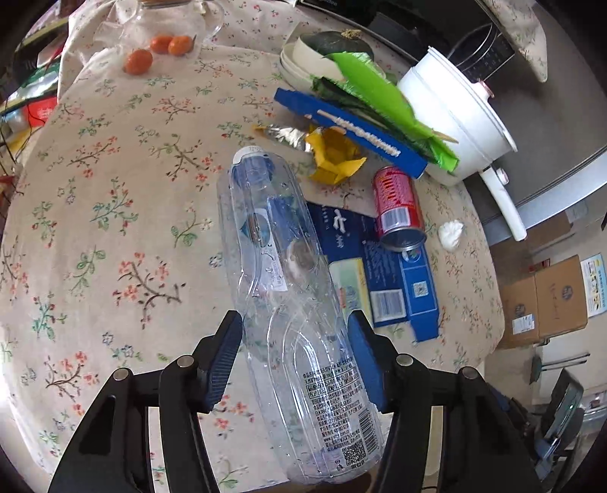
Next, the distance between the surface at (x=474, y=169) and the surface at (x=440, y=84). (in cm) ~16.1 centimetres
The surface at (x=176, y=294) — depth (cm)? ~14.9 centimetres
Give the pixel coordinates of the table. (x=114, y=228)
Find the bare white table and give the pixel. no bare white table visible
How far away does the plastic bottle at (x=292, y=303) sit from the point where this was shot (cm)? ~11.3 centimetres
